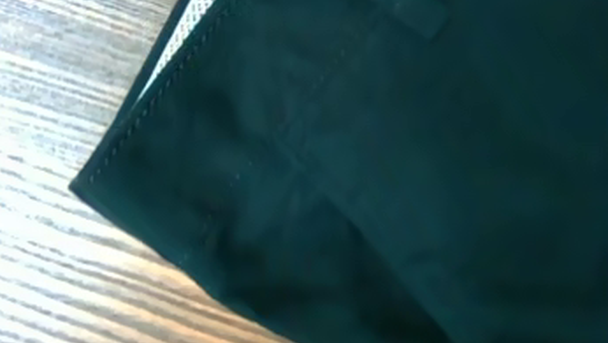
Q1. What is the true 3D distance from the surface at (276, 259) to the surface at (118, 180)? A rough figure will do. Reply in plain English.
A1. The vector from the surface at (276, 259) to the surface at (118, 180) has a length of 6 cm.

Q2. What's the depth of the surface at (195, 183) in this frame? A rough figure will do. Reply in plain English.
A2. The distance from the camera to the surface at (195, 183) comes out to 19 cm.

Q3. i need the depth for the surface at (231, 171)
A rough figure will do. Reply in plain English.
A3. From the lens, the surface at (231, 171) is about 19 cm away.

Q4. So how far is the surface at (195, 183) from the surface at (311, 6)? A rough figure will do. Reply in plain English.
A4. Between the surface at (195, 183) and the surface at (311, 6), the distance is 7 cm.

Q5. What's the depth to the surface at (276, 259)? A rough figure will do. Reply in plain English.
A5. The distance from the camera to the surface at (276, 259) comes out to 20 cm.

